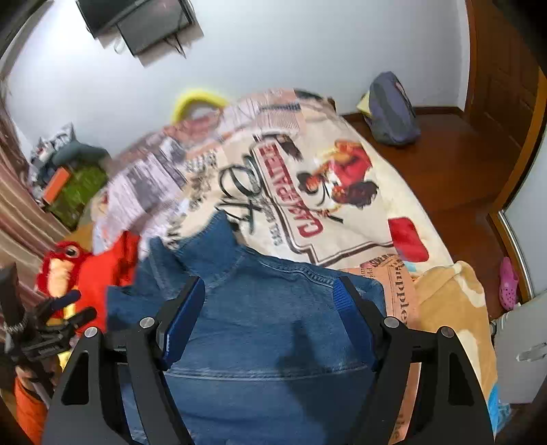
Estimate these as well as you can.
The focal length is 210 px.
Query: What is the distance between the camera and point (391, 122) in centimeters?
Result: 95.5 centimetres.
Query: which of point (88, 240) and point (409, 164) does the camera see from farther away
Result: Point (409, 164).
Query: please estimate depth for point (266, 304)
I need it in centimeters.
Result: 26.0 centimetres.
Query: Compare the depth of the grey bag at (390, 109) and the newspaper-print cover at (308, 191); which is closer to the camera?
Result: The newspaper-print cover.
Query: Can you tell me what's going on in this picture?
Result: A black gripper is held over a bed where a blue denim garment lies on a colourful printed cover, with a wall and a brown floor beyond.
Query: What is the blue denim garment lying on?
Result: A printed bed cover
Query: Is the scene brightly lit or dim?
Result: Brightly lit
